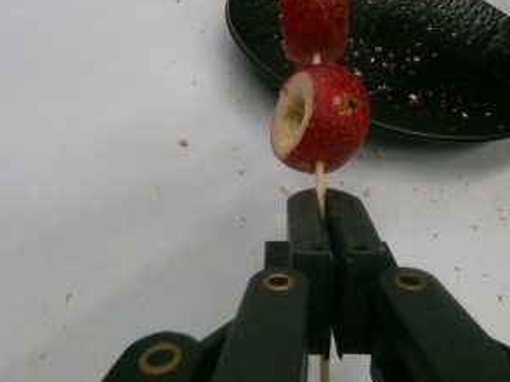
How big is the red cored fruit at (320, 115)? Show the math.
Actual size ≈ 2.2 cm
Edges: (320, 65), (320, 160)
Apparent size = 160 - 65 = 95 px
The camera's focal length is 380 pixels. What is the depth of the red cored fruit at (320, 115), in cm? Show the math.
Depth = focal length · actual size / apparent size = 380 · 2.2 / 95 = 8.8 cm
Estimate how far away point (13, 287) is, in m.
0.13
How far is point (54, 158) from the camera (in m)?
0.16
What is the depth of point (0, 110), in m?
0.18
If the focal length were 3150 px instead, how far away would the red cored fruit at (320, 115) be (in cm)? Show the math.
Depth = focal length · actual size / apparent size = 3150 · 2.2 / 95 = 72.9 cm
